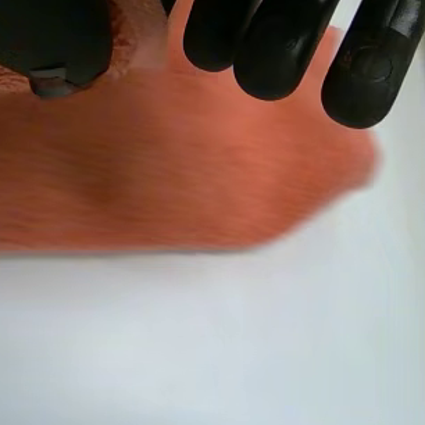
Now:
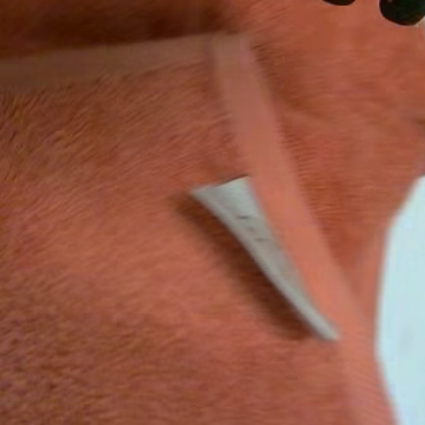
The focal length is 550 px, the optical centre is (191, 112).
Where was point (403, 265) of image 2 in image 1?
[369, 275]
